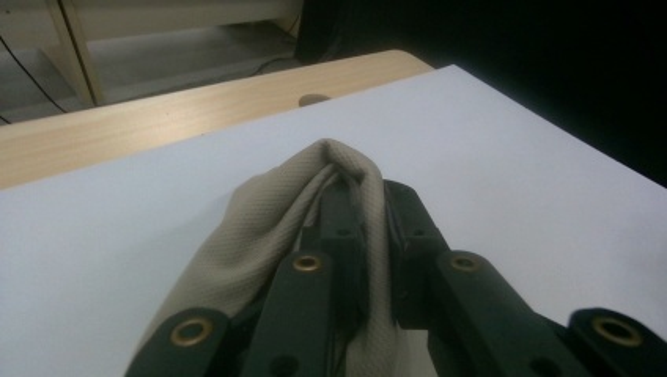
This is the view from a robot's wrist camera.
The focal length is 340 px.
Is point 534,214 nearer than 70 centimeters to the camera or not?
Yes
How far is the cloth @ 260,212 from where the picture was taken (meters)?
0.102 meters
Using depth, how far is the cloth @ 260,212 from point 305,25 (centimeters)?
157.9 centimeters
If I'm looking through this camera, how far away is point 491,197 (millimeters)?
319 millimeters
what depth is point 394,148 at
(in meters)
0.341 meters
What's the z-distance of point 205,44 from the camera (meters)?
1.756 meters
